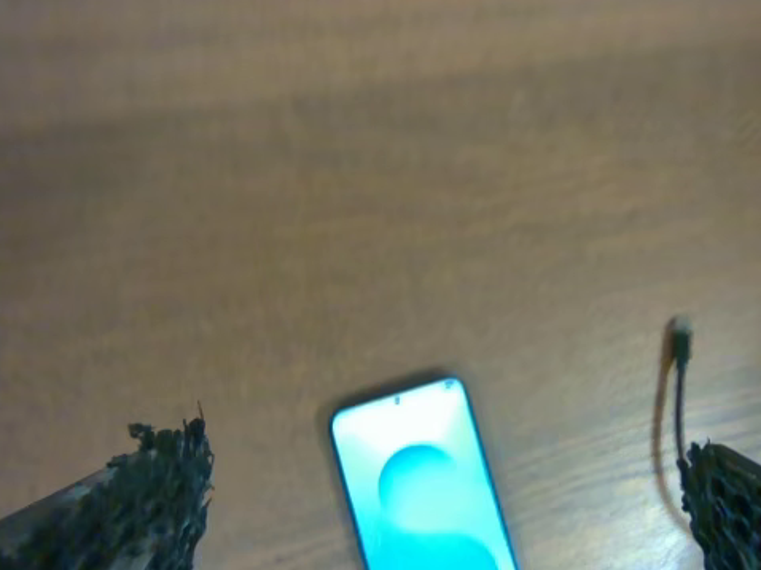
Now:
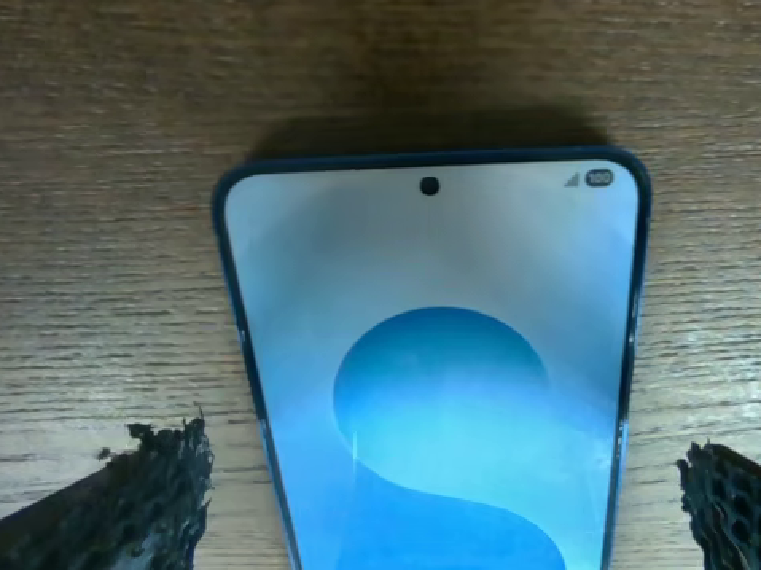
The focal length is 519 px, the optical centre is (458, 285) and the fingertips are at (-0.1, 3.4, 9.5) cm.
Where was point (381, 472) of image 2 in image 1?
[404, 525]
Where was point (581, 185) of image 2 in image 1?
[444, 389]
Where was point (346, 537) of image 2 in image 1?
[394, 561]
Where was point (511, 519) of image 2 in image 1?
[465, 542]
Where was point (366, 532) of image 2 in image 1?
[402, 557]
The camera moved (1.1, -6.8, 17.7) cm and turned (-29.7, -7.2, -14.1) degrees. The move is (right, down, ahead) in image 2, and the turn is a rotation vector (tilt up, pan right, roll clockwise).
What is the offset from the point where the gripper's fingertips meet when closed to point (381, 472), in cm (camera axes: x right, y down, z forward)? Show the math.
Same point in image 1: (404, 525)
Lens distortion: small
Without the rotation = (404, 525) rotated by (29.7, 7.2, 14.1) degrees = (452, 232)
Shift in y = 232 − 472 = -240 px
Pixels from centre = 232 − 285 = -53 px
Depth = (focal length × move down − pixels from centre × move ahead) / shift = (519 × (-6.8) − (-53) × 17.7) / (-240) = (-3529.2 − (-938.1)) / (-240) = -2591.1 / (-240) = 10.8 cm
Right of the camera = (x − centre x) × depth / focal length = (381 − 458) × 10.8 / 519 = -1.6 cm
Down from the camera = (y − centre y) × depth / focal length = (472 − 285) × 10.8 / 519 = 3.9 cm
Offset = (right, down, depth) − fingertips = (-1.6, 3.9, 10.8) − (-0.1, 3.4, 9.5) = (-1.5, 0.5, 1.3) cm
If I closed now, would that point be between the fingertips? maybe
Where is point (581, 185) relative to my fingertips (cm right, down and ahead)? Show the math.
Same point in image 1: (444, 389)
Lens distortion: small
Without the rotation = (444, 389) rotated by (29.7, 7.2, 14.1) degrees = (520, 117)
Shift in y = 117 − 185 = -68 px
Pixels from centre = 117 − 285 = -168 px
Depth = (focal length × move down − pixels from centre × move ahead) / shift = (519 × (-6.8) − (-168) × 17.7) / (-68) = (-3529.2 − (-2973.6)) / (-68) = -555.6 / (-68) = 8.2 cm
Right of the camera = (x − centre x) × depth / focal length = (581 − 458) × 8.2 / 519 = 1.9 cm
Down from the camera = (y − centre y) × depth / focal length = (185 − 285) × 8.2 / 519 = -1.6 cm
Offset = (right, down, depth) − fingertips = (1.9, -1.6, 8.2) − (-0.1, 3.4, 9.5) = (2.0, -5.0, -1.3) cm
If I closed now, would that point be between the fingertips? no
